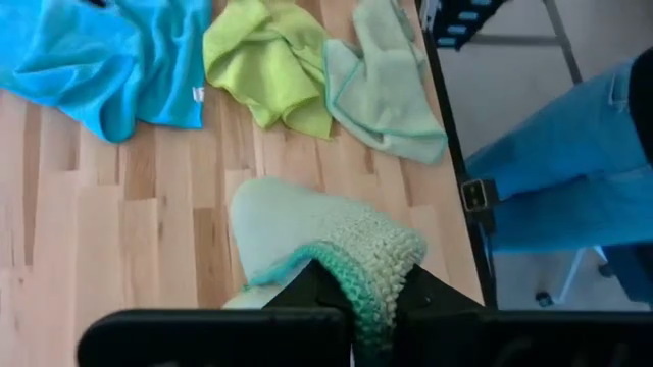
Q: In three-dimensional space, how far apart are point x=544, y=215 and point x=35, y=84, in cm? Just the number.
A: 89.7
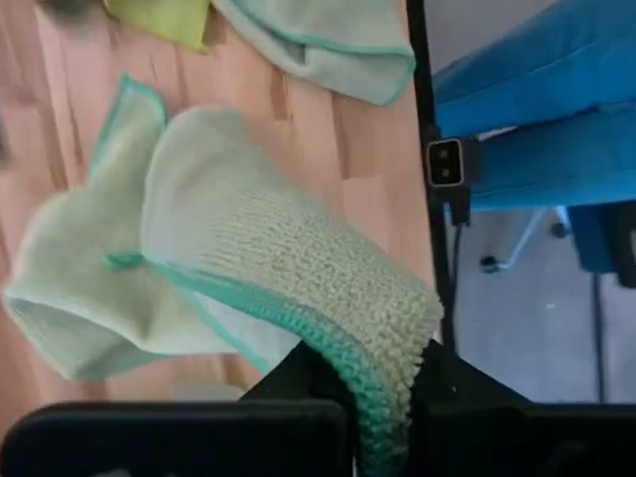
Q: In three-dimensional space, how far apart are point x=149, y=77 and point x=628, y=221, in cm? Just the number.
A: 120.4
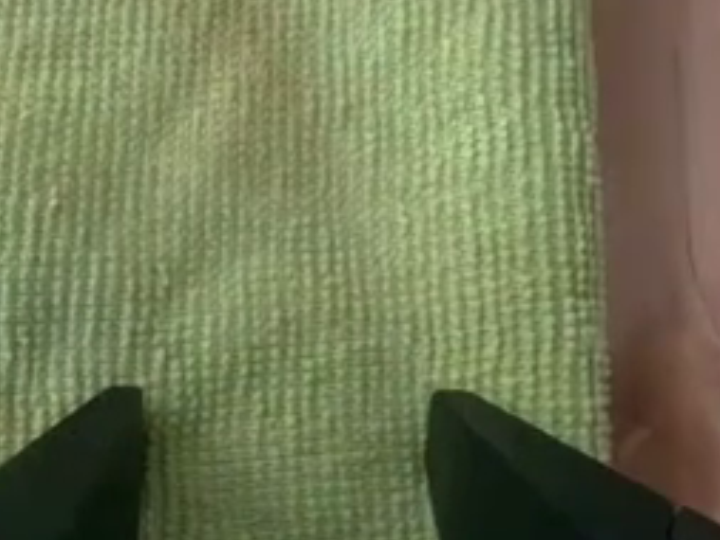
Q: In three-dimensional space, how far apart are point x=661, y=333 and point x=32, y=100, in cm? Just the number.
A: 8.5
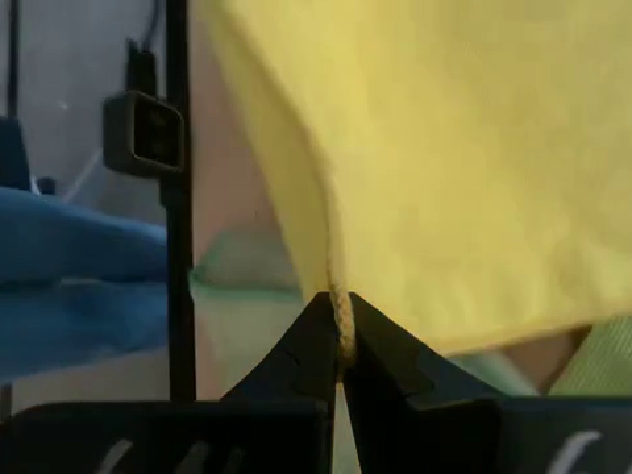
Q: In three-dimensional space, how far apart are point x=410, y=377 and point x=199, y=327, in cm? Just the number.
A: 23.8
